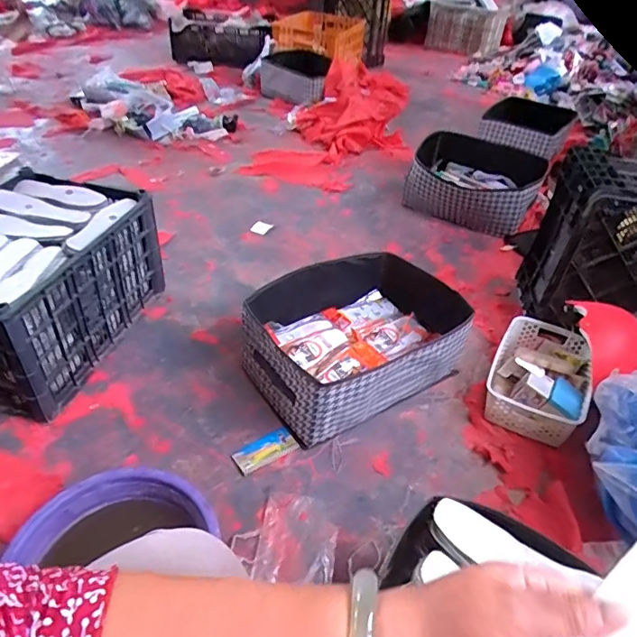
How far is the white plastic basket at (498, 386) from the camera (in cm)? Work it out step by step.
Endpoints: (560, 327), (521, 435)
True size ≈ 25.4 cm
Apparent size = sqrt((560 - 521)^2 + (435 - 327)^2) = 115 px
Focal length ≈ 500 px
Depth = focal length * true size / apparent size = 500 * 25.4 / 115 = 110.4 cm
